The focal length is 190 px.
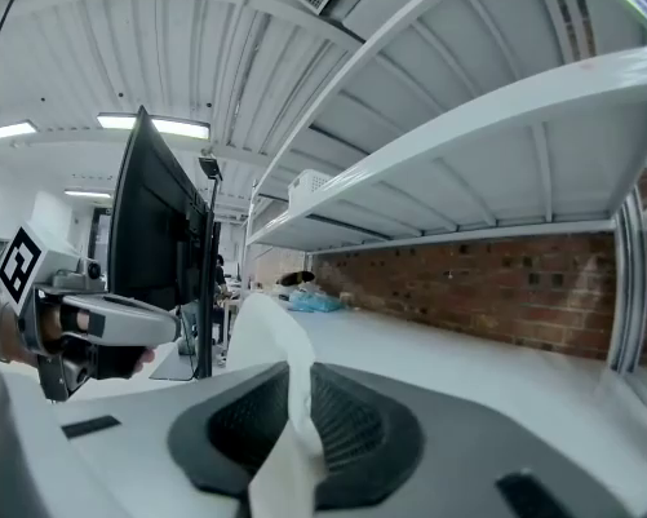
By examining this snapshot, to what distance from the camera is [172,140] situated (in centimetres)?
180.0

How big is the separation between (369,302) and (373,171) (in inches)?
38.29

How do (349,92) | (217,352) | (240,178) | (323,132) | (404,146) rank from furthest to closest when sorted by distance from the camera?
(240,178) → (217,352) → (323,132) → (349,92) → (404,146)

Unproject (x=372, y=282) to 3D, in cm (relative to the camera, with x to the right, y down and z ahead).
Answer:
(31.0, 14.5, 121.2)

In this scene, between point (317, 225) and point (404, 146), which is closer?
point (404, 146)

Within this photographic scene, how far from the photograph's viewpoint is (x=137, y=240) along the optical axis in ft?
1.487

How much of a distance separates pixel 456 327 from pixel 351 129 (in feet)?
3.233

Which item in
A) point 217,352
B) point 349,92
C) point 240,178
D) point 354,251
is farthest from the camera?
point 240,178

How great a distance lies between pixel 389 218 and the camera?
29.16 inches

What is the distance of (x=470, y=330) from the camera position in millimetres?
686

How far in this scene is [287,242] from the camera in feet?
4.615

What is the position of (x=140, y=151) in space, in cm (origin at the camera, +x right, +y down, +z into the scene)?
(-56.2, -35.2, 41.4)

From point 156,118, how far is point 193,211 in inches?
56.15

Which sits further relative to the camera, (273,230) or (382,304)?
(382,304)

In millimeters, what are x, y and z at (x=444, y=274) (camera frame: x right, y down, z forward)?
(561, 66, 832)

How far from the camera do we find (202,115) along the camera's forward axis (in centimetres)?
164.5

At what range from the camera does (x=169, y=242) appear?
2.223 feet

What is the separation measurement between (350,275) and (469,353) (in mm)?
980

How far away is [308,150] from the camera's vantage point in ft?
3.199

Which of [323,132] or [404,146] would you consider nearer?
[404,146]

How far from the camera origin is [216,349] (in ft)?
7.595

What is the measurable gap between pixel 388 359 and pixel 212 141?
9.459 ft

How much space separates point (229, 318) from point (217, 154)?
7.712 feet
